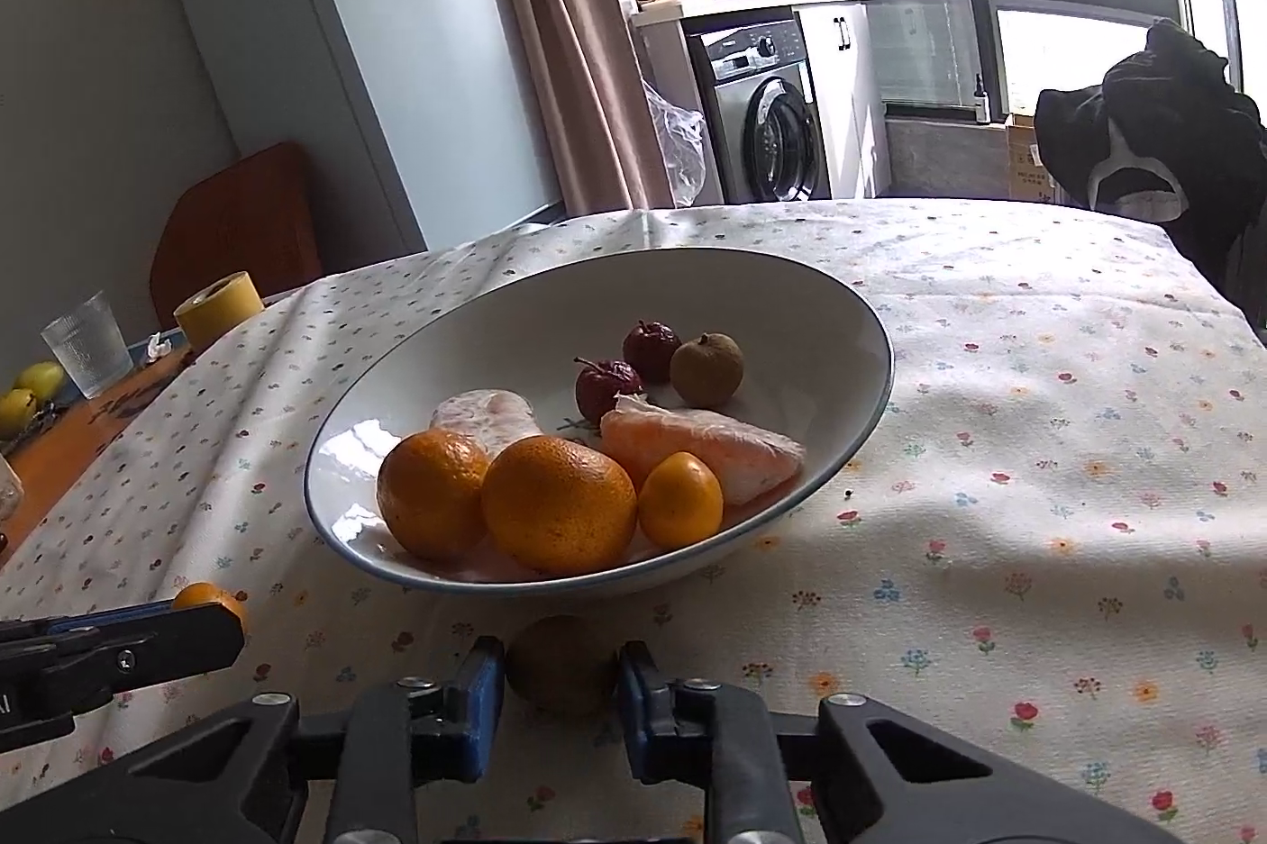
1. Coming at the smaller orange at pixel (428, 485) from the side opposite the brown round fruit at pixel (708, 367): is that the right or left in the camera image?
left
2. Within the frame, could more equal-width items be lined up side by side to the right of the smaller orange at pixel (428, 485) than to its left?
yes
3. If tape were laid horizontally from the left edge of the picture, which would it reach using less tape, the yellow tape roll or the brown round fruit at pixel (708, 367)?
the yellow tape roll
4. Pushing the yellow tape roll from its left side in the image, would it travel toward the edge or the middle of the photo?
the middle
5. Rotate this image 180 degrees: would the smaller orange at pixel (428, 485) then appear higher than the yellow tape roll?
yes
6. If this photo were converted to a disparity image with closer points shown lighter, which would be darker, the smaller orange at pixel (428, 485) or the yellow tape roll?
the yellow tape roll
